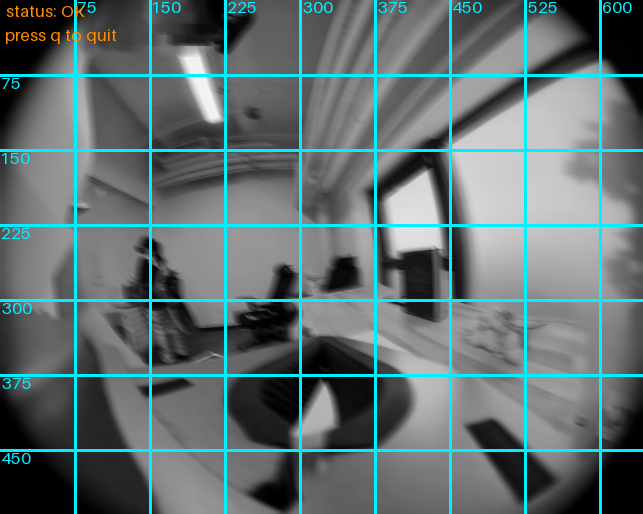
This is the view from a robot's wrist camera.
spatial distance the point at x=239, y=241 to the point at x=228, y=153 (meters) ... 1.4
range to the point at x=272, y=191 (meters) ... 2.4
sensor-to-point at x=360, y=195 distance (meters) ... 1.6
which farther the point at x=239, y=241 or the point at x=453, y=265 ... point at x=239, y=241
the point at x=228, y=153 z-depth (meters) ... 1.8
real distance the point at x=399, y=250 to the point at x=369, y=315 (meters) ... 1.1
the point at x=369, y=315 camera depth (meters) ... 0.6
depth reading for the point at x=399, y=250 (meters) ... 1.5
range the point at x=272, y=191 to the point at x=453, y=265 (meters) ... 2.6
